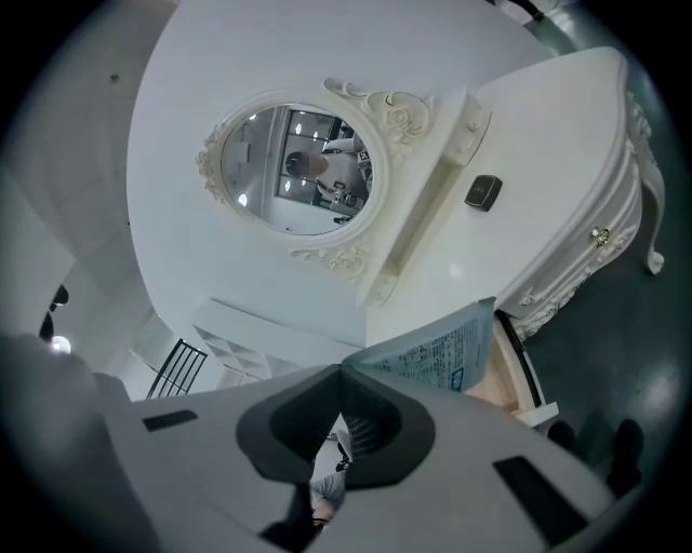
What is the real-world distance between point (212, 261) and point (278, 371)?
3.835 feet

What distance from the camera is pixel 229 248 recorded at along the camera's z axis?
29.73 inches

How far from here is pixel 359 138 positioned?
0.391 meters

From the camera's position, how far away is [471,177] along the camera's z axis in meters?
0.273

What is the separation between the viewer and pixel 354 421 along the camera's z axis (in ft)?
0.279

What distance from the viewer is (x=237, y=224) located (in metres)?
0.624

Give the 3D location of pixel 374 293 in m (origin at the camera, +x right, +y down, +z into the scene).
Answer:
(0.109, 0.031, 0.579)

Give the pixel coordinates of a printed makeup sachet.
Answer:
(438,352)

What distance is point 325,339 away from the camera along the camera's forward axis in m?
1.164

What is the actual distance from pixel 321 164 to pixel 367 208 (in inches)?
8.55

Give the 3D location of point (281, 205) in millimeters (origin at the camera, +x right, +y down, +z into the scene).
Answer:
(-245, -309, 580)

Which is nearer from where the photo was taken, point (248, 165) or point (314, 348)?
point (248, 165)

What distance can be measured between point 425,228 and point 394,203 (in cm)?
12.6

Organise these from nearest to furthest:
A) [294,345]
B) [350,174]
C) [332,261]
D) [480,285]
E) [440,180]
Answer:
[480,285] → [440,180] → [350,174] → [332,261] → [294,345]

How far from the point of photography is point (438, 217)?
39.2 centimetres

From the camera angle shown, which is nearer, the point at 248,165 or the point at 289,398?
the point at 289,398

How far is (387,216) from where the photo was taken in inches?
20.05

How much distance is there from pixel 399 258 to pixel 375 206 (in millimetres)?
205
